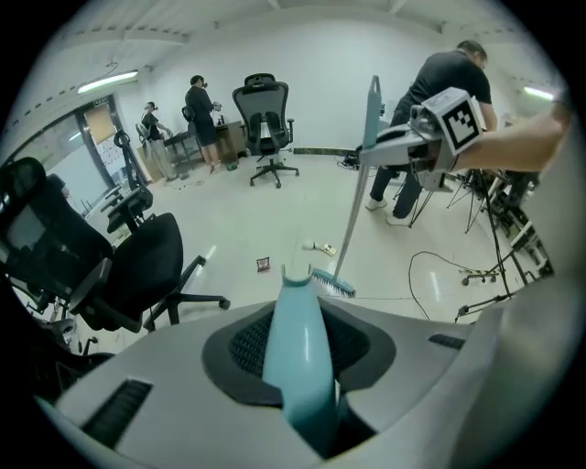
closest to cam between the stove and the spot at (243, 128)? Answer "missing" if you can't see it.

missing

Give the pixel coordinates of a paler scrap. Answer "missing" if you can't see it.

(320, 246)

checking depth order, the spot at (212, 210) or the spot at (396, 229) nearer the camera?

the spot at (396, 229)

